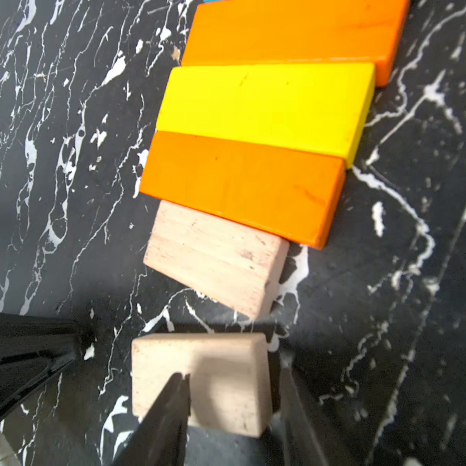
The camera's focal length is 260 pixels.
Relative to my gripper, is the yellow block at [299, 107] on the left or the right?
Right.
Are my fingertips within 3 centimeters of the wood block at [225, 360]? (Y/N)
Y.
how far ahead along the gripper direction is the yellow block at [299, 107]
0.036 meters.
